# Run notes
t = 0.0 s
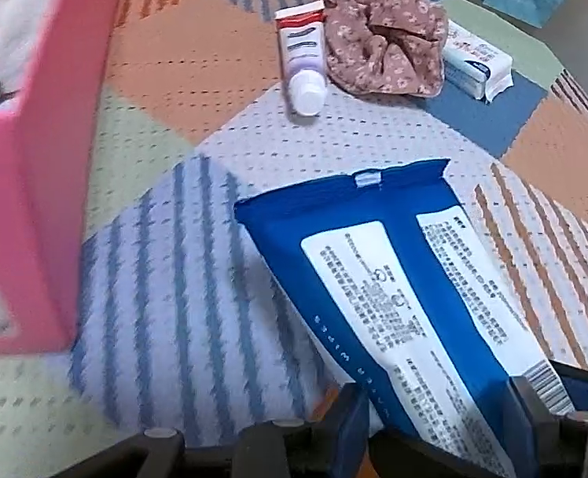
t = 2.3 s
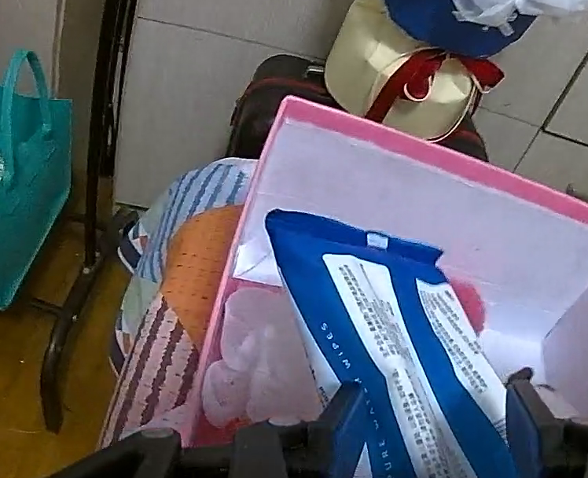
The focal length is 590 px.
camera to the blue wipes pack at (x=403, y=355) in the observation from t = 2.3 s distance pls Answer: around 16.0 centimeters
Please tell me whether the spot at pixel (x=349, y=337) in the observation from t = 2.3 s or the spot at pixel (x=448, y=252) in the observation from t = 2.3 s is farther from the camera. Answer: the spot at pixel (x=448, y=252) in the observation from t = 2.3 s
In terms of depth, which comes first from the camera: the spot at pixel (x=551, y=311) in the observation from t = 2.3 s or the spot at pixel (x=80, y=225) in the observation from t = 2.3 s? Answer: the spot at pixel (x=551, y=311) in the observation from t = 2.3 s
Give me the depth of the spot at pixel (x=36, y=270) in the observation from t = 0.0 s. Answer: around 16.1 centimeters
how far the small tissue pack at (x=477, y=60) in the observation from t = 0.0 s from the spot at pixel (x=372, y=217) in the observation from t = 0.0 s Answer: around 23.5 centimeters
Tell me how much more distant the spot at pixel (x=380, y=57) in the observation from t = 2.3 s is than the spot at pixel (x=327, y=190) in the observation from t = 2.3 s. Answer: around 36.9 centimeters
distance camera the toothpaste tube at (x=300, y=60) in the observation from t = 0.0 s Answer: around 30.5 centimeters
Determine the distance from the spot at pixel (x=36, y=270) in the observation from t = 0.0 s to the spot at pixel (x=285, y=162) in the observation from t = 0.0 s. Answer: around 15.2 centimeters
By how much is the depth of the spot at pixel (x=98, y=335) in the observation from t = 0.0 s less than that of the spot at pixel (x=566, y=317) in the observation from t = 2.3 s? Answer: 10.5 centimeters
